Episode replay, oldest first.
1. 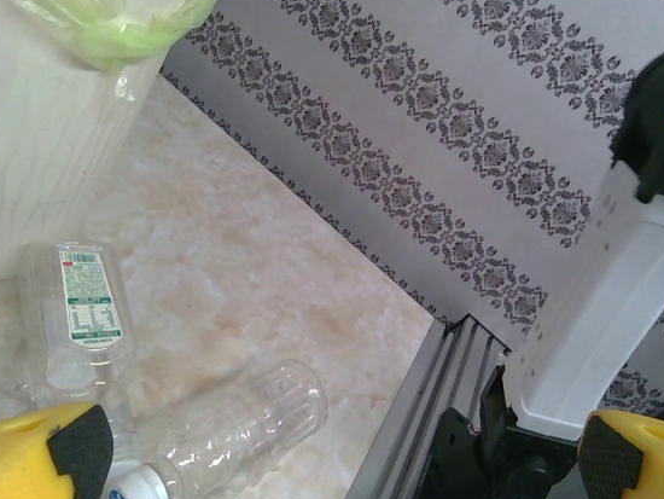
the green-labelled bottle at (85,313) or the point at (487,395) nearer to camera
the green-labelled bottle at (85,313)
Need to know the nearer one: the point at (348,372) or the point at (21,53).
The point at (21,53), by the look of it.
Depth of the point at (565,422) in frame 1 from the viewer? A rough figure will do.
It's 0.33 meters away.
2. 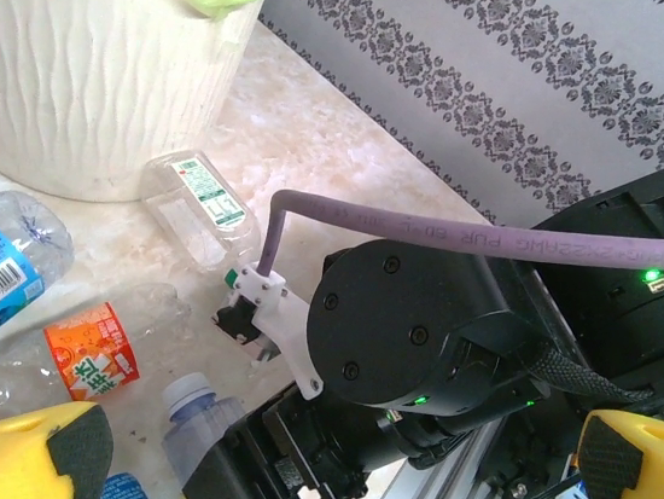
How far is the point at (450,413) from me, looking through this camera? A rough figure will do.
0.17 meters, roughly.
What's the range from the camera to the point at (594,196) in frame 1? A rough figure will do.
The depth is 0.59 meters.
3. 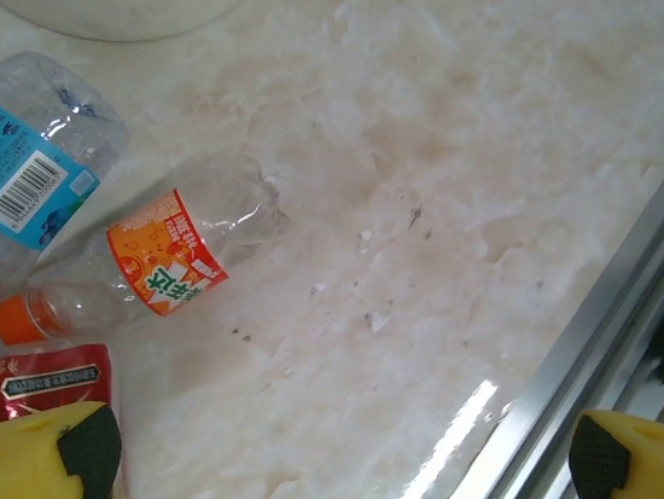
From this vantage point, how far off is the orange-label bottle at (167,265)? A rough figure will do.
Close to 0.23 meters.
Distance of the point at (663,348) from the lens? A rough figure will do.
About 0.33 meters.
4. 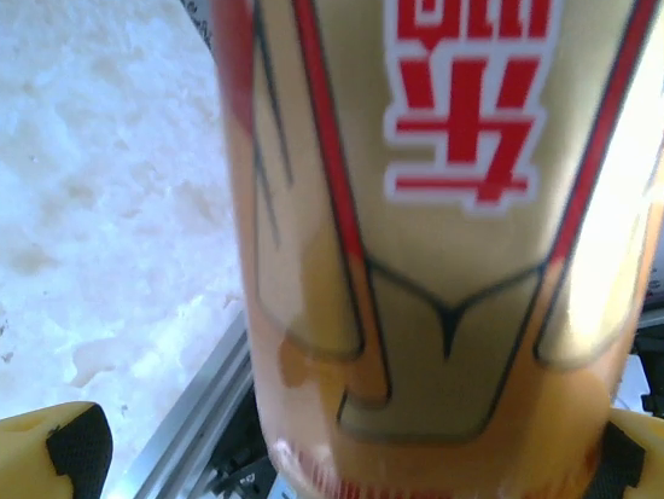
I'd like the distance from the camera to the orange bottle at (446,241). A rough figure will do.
0.05 meters or so.
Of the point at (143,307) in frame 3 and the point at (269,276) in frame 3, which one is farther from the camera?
It would be the point at (269,276) in frame 3.
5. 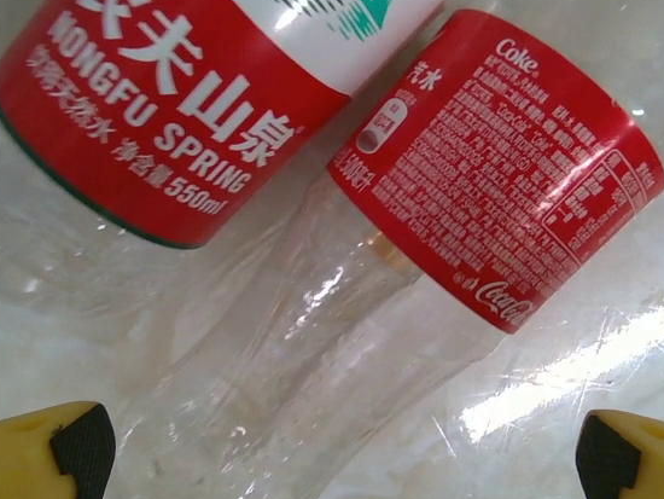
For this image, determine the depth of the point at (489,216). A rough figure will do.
Depth: 0.09 meters.
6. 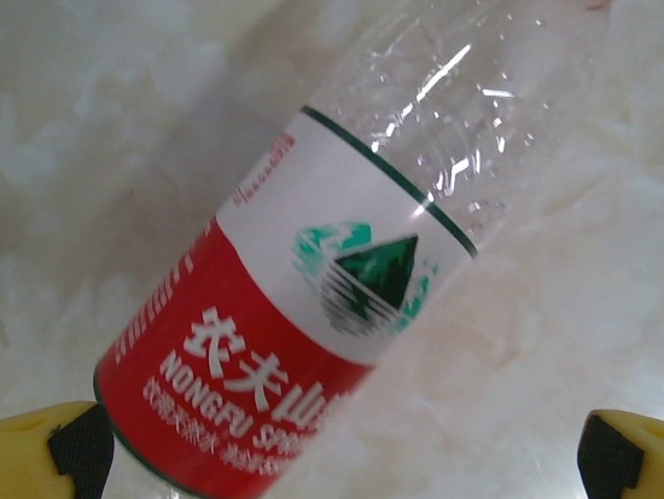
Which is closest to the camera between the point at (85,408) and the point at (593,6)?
The nearer one is the point at (85,408).
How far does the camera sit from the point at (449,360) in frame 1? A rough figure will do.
It's roughly 0.60 meters from the lens.
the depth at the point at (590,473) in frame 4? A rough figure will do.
0.08 meters, roughly.
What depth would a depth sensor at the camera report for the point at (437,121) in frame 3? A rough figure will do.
Maybe 0.35 meters.
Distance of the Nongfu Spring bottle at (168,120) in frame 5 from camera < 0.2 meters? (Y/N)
Y.
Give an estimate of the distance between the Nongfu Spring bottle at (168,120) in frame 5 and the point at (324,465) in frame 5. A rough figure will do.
~0.14 meters
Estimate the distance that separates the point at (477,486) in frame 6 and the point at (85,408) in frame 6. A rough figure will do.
My estimate is 0.14 meters.
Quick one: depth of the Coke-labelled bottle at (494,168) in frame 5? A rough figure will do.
0.09 meters or so.
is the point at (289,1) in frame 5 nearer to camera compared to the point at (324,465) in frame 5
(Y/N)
Y.
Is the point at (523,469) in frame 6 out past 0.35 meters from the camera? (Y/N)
N.
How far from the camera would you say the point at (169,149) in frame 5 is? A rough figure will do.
Looks like 0.09 meters.
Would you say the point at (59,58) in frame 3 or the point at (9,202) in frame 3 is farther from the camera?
The point at (59,58) in frame 3 is further.
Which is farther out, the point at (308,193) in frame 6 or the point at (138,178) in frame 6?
The point at (138,178) in frame 6.
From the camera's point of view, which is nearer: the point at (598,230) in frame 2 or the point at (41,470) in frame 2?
The point at (41,470) in frame 2, by the look of it.
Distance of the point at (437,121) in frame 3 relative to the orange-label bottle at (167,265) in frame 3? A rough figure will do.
About 0.22 meters apart.
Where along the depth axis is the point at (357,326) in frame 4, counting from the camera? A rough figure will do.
The point at (357,326) in frame 4 sits about 0.06 meters away.
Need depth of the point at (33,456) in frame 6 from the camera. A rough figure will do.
I'd estimate 0.07 meters.
